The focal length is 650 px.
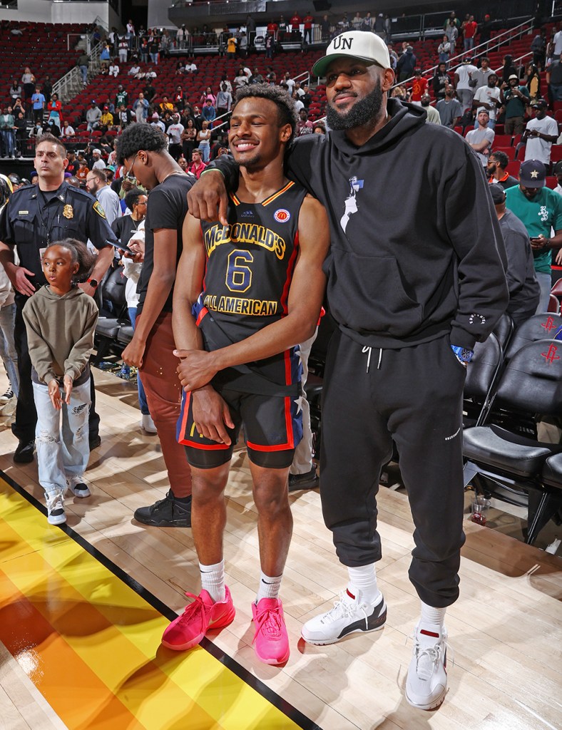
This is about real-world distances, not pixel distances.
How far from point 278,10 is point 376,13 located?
370cm

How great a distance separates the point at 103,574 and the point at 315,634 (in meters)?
0.97

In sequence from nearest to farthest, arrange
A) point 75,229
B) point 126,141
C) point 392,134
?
1. point 392,134
2. point 126,141
3. point 75,229

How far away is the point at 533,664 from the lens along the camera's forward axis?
7.23 ft

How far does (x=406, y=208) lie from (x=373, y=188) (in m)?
0.12

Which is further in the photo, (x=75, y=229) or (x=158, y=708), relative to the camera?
(x=75, y=229)

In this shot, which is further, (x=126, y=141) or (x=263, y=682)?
(x=126, y=141)

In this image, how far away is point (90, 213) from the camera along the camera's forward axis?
12.0 ft

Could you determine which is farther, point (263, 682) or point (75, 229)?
point (75, 229)

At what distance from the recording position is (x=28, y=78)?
1916cm

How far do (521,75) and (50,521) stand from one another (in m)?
12.6

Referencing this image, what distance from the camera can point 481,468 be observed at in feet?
10.2

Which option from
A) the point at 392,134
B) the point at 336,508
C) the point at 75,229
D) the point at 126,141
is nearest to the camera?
the point at 392,134

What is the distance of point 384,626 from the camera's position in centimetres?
240

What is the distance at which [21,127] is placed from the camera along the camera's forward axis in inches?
648

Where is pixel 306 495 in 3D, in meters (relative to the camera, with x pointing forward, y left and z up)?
(3.44, -0.13, -0.69)

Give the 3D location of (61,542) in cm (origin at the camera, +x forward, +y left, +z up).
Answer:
(296, 100, -81)

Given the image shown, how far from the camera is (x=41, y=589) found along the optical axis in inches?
102

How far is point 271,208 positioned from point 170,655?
60.8 inches

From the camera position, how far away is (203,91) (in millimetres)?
19047

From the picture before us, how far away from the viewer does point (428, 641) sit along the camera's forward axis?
81.4 inches

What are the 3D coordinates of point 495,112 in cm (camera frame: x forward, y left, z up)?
(1109, -366, 430)

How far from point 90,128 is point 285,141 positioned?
17.4m
